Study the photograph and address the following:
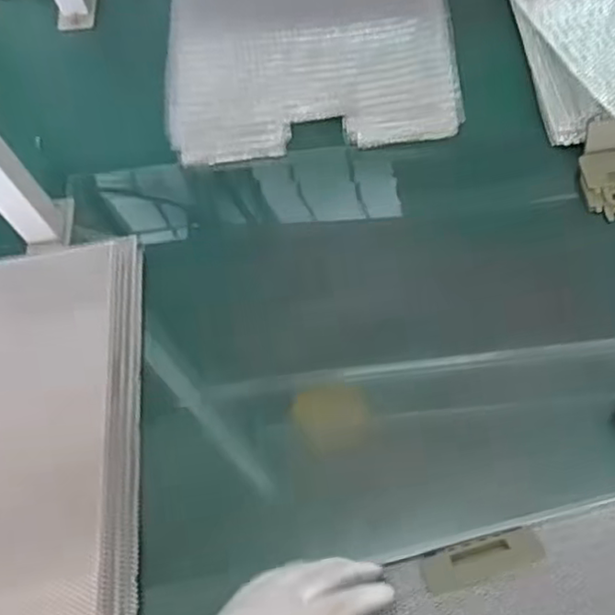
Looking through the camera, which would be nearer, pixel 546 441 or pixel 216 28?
pixel 546 441

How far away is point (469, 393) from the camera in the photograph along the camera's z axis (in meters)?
0.73

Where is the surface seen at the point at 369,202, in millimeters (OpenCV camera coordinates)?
(125, -195, 1269)

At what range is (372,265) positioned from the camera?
3.348 ft

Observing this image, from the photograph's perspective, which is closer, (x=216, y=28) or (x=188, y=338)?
(x=216, y=28)

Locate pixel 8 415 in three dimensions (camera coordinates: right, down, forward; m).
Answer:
(-0.262, 0.103, 0.625)

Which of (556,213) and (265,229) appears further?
(265,229)

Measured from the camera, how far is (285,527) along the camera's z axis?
104.5cm

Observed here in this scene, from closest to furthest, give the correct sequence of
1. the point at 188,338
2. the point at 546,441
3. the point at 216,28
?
the point at 546,441
the point at 216,28
the point at 188,338

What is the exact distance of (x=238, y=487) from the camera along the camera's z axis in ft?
3.41

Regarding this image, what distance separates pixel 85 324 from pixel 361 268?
47.2cm

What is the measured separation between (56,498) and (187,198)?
1.729 ft

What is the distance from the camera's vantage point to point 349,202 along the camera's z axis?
1.27 metres

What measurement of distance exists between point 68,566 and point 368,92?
1.754 feet

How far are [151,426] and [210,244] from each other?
0.933 ft

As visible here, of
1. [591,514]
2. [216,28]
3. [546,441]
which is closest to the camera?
[591,514]

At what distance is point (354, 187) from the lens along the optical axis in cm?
127.6

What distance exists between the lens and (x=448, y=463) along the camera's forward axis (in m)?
0.73

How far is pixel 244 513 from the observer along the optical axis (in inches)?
40.83

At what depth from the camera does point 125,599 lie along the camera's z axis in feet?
1.55

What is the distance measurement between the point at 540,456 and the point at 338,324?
455 millimetres

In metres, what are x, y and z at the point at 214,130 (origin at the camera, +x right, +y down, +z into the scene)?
(-0.084, -0.168, 0.693)

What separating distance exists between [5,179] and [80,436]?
0.23 meters
